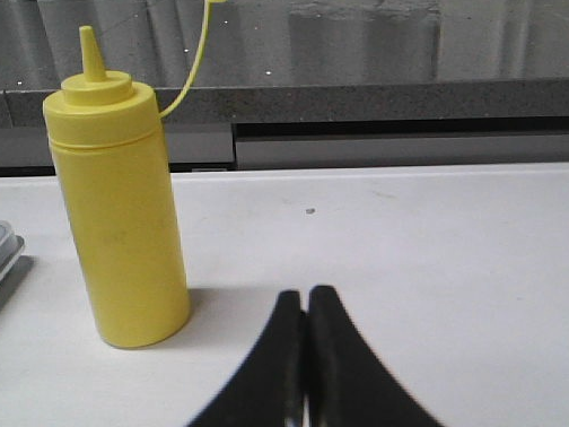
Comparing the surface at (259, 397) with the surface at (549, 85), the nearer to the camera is the surface at (259, 397).
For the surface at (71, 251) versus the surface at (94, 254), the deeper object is the surface at (71, 251).
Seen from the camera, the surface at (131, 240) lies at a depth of 34cm.
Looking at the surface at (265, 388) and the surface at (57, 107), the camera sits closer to the surface at (265, 388).
